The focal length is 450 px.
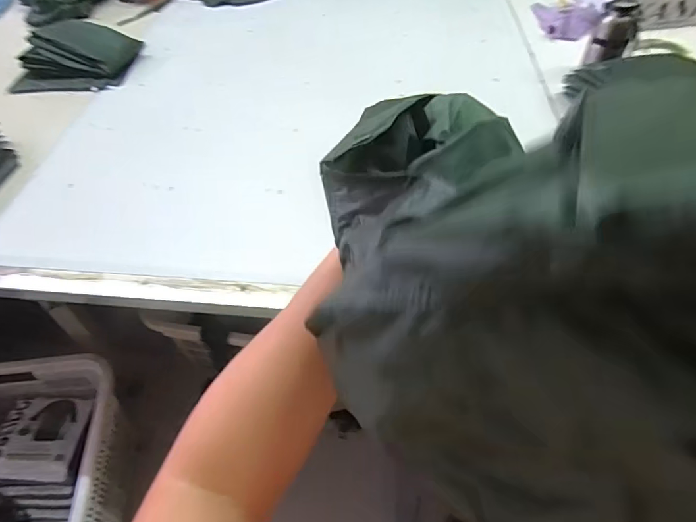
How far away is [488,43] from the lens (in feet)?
4.173

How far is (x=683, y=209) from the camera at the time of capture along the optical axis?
0.141 meters

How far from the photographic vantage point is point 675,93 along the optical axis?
43.82 inches

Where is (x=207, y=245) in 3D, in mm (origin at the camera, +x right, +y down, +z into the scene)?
(-372, -41, 1128)

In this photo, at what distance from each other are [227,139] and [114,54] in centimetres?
50.0

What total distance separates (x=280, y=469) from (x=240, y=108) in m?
1.065

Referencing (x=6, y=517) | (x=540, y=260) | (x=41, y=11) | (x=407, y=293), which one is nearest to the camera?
(x=540, y=260)

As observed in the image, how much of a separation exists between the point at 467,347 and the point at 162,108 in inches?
46.18

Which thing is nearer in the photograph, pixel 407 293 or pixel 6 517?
pixel 407 293

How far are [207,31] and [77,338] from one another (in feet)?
3.468

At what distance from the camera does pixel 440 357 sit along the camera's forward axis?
202mm

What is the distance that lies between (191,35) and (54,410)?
3.983 ft

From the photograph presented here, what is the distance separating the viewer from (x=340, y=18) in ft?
4.621

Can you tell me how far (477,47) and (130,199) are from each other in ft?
3.302

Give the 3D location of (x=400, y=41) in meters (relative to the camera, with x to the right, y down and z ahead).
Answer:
(0.146, -0.644, 1.304)

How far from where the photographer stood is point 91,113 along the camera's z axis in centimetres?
109.8

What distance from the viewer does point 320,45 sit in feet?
4.339

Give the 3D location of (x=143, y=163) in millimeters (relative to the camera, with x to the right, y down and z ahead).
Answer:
(-490, -234, 1002)

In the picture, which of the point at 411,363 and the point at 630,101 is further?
the point at 630,101

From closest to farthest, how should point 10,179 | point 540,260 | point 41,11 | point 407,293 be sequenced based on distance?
point 540,260
point 407,293
point 10,179
point 41,11

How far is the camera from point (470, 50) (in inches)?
49.28

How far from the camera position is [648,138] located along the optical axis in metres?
1.192

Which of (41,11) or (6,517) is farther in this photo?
(41,11)
